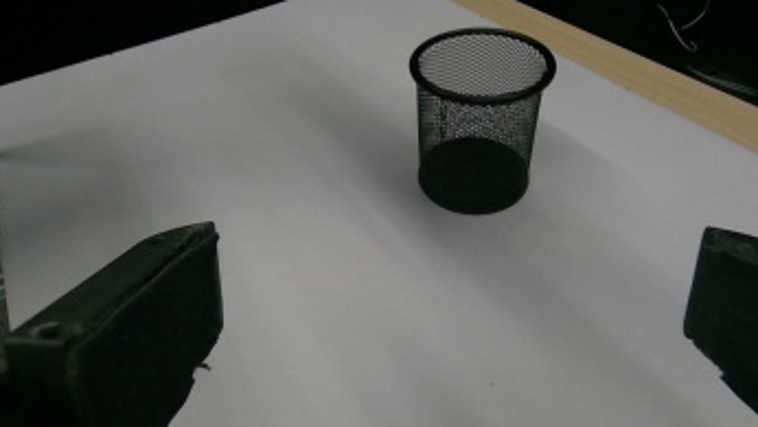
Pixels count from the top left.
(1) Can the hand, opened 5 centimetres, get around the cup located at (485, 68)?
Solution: nope
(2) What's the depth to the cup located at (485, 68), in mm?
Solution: approx. 338 millimetres
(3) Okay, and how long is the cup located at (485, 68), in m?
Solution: approx. 0.126 metres
